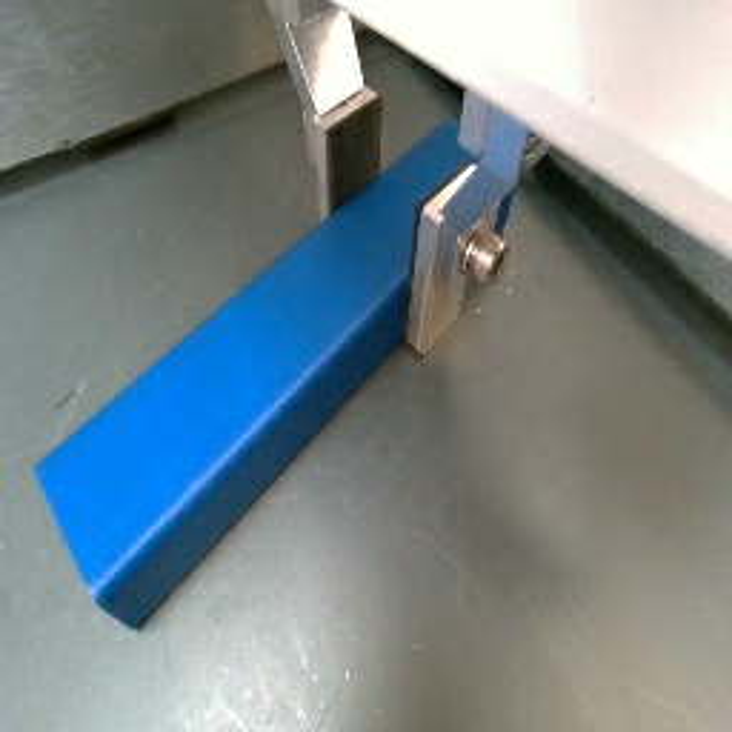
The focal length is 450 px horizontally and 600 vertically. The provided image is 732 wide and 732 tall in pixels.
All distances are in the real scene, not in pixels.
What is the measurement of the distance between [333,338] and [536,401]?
6.2cm

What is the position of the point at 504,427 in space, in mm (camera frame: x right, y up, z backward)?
(42, -13, -129)

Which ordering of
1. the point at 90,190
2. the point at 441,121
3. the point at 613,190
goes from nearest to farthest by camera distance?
the point at 613,190
the point at 90,190
the point at 441,121

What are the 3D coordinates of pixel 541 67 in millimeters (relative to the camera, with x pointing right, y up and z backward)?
(27, 33, -65)

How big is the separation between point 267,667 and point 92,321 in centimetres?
10.3

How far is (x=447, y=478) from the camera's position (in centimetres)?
12.2

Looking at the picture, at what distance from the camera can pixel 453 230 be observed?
0.122 meters

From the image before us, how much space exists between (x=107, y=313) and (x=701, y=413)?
0.188m

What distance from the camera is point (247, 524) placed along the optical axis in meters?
0.116

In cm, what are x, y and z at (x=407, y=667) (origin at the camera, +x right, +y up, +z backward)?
(1.1, -5.1, -10.1)

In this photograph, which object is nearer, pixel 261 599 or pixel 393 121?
pixel 261 599

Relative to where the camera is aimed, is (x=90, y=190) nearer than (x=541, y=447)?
No

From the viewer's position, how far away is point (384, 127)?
0.197m

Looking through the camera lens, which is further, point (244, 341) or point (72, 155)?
point (72, 155)

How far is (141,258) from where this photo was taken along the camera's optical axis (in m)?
0.160

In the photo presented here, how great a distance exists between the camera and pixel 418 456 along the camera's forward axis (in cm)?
12.5

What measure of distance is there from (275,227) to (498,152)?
0.286 ft

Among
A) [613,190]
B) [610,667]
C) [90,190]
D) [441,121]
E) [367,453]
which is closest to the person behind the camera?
[610,667]

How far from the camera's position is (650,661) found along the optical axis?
0.101 meters

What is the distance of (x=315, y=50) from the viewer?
13.3 cm

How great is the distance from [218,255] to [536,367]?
0.367 feet

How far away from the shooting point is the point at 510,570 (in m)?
0.111

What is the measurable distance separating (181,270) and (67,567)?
0.080 metres
